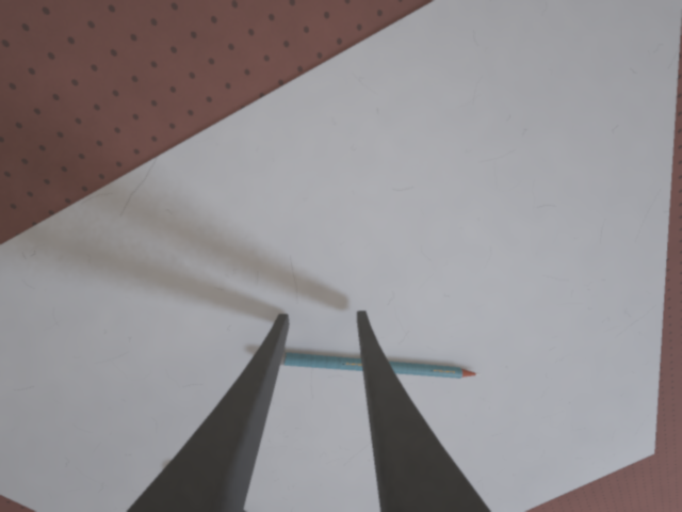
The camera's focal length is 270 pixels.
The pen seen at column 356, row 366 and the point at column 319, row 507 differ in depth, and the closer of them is the pen seen at column 356, row 366.
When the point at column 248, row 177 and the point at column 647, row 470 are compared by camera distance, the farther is the point at column 647, row 470.
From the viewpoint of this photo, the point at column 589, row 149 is 135 millimetres away.
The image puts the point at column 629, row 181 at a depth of 145 millimetres.
